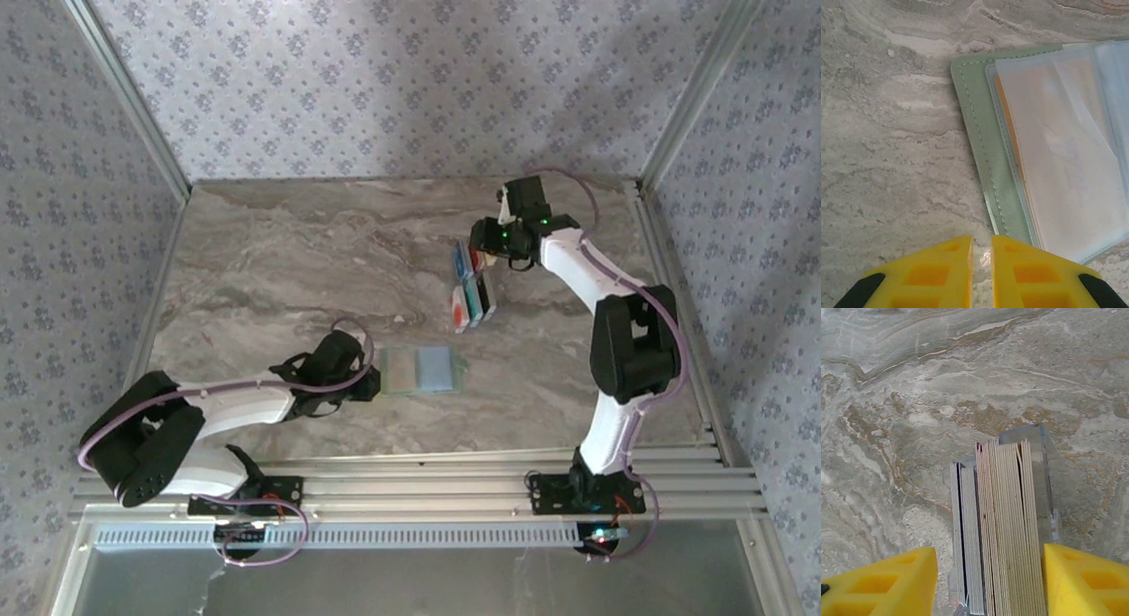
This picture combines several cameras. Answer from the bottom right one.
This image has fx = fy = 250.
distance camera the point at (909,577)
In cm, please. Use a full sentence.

In camera coordinates, the point at (909,577) has a depth of 6.9 centimeters.

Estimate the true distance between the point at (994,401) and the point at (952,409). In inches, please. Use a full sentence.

Going straight from the point at (994,401) to the point at (952,409) covers 1.8 inches.

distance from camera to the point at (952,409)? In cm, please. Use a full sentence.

The camera sees the point at (952,409) at a depth of 25.7 centimeters.

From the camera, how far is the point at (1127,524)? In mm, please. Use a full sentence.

The point at (1127,524) lies at roughly 180 millimeters from the camera.

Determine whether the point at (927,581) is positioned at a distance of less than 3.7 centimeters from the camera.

No

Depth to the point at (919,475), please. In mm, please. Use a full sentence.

The distance from the camera to the point at (919,475) is 262 millimeters.

